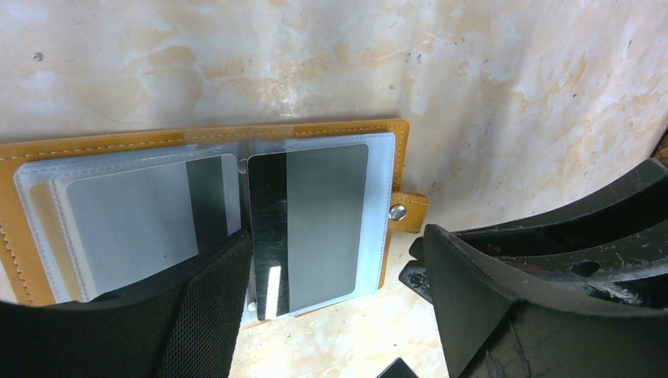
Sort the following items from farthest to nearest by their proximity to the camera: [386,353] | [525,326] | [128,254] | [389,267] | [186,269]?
[386,353] > [389,267] > [128,254] > [186,269] > [525,326]

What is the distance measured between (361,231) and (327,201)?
28mm

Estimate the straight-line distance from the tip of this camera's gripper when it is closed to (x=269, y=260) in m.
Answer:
0.034

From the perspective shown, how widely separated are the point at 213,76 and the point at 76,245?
0.073 metres

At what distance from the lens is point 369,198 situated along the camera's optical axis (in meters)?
0.166

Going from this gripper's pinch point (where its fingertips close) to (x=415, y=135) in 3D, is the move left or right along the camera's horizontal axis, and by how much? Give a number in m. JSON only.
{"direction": "right", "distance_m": 0.040}

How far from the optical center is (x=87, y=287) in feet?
0.387

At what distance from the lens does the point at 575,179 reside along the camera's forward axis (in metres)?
0.281

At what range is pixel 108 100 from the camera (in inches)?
4.35

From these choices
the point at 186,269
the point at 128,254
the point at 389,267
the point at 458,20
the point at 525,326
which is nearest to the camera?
the point at 525,326

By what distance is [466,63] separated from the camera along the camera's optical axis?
177 mm

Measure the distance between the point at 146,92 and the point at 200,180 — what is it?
3.5cm

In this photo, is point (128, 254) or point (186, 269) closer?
point (186, 269)

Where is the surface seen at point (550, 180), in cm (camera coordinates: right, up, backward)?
(16.4, 0.6, -26.3)

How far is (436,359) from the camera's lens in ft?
0.949

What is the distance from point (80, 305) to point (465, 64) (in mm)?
183

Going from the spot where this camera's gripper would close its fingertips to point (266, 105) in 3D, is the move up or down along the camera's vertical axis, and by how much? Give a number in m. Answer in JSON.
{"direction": "up", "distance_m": 0.053}

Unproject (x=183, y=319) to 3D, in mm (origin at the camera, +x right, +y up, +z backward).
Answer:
(-38, -32, -82)

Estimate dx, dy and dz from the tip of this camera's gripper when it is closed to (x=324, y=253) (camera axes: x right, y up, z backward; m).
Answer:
(-0.008, -0.012, -0.017)

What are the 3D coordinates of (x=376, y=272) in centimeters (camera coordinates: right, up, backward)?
(2.0, -4.7, -19.1)

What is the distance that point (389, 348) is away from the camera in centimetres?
24.7

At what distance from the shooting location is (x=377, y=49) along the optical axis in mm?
149

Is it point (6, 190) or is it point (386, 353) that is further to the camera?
point (386, 353)

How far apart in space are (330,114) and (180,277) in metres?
0.092

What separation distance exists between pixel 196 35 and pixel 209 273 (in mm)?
79

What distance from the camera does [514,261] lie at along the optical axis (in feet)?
0.490
